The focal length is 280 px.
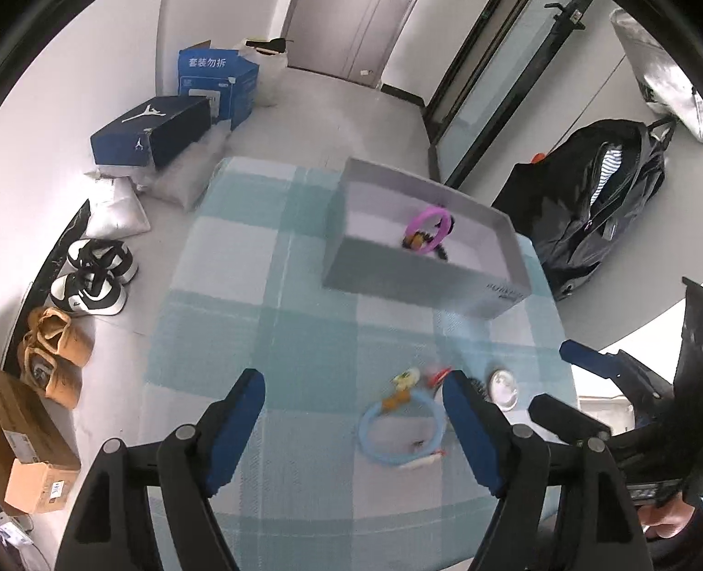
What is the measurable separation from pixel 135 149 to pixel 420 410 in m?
0.82

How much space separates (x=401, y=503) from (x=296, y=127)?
1360 millimetres

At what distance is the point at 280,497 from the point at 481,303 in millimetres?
221

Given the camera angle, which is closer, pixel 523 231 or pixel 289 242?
pixel 289 242

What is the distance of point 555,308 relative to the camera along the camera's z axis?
316 millimetres

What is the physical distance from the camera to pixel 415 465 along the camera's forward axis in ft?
0.53

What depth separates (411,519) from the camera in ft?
0.47

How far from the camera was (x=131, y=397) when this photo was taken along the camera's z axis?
431 millimetres

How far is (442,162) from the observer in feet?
3.78

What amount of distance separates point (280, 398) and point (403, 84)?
2.35 meters

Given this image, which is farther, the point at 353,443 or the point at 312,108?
the point at 312,108

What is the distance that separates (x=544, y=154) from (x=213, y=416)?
34.31 inches

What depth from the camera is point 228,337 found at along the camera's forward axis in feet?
0.58

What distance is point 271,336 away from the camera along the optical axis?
187 millimetres

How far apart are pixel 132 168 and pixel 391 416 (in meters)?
0.84

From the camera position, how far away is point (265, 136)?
1.03m

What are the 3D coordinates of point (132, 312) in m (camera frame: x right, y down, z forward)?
(-0.520, 0.053, 0.520)

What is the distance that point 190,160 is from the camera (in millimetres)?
666

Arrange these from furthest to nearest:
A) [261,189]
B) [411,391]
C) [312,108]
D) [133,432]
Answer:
[312,108], [133,432], [261,189], [411,391]

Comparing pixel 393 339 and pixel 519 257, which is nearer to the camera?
pixel 393 339

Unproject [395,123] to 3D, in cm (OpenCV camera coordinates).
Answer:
(26.0, -98.2, 149.5)

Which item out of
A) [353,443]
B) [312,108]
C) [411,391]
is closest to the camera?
[353,443]

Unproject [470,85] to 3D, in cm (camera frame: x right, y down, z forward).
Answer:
(55.4, -95.4, 99.8)
